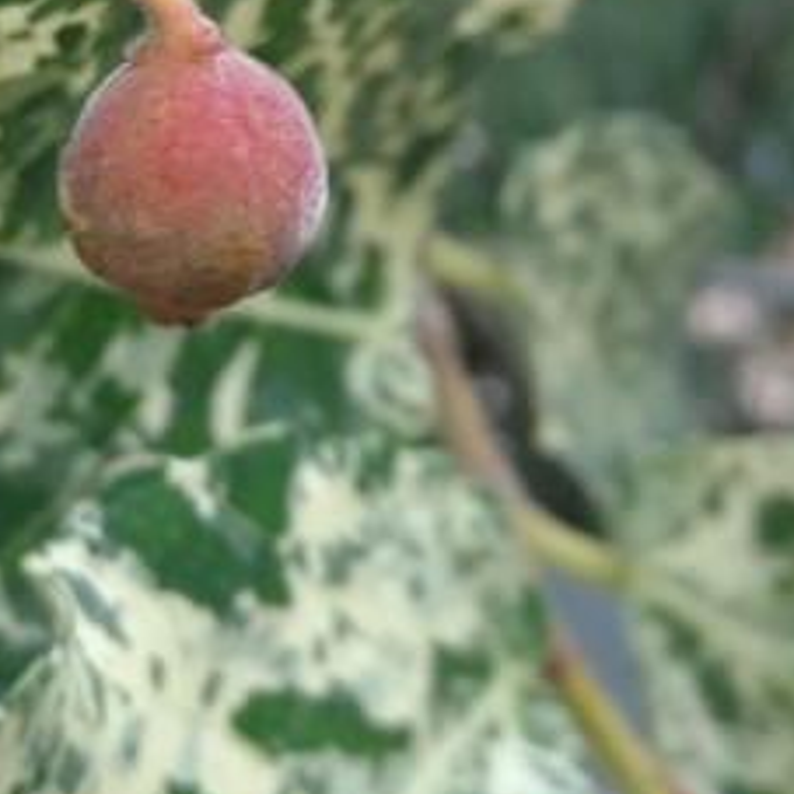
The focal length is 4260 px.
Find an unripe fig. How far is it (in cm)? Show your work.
Location: (190, 176)
Edges: (173, 323), (208, 19)
Span in the image = √((208 - 173)² + (323 - 19)²) = 306 px
True span ≈ 2.0 cm
Distance = focal length × true span / span in the image = 4260 × 2.0 / 306 = 27.8 cm
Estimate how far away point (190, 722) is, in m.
0.392
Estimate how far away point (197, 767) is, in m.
0.391
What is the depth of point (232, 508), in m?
0.408
